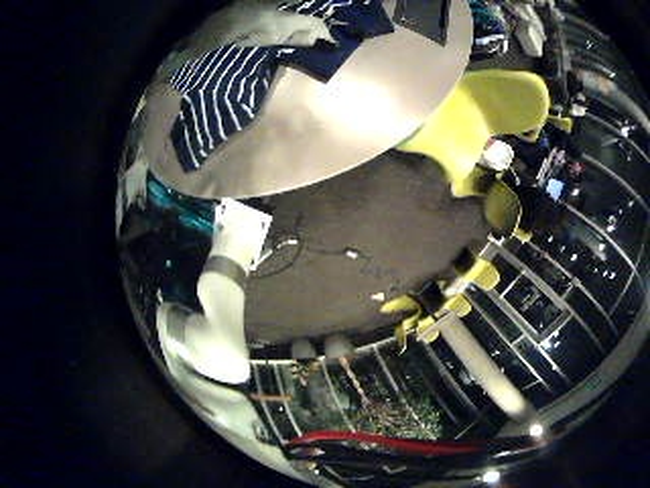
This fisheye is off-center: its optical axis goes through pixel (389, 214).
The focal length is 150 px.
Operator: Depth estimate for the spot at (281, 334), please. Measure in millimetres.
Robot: About 1615 millimetres
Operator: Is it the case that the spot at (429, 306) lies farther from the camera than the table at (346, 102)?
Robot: Yes
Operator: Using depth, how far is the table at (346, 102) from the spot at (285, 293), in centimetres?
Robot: About 181.9 centimetres
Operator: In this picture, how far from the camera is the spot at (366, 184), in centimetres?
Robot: About 114.4 centimetres
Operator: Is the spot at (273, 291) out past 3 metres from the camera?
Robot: No
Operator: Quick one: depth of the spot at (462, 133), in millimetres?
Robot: About 738 millimetres
